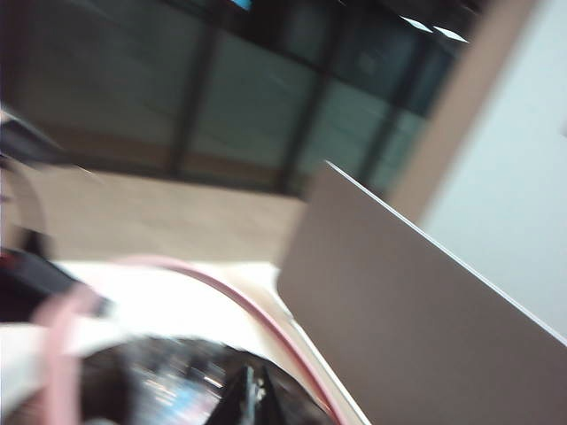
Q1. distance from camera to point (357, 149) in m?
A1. 4.00

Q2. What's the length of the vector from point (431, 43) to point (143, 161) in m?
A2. 2.81

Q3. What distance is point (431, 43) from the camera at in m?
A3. 3.79

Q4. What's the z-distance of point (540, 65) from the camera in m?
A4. 1.76

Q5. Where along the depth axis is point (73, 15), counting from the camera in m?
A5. 2.34

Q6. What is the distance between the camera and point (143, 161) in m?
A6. 3.01

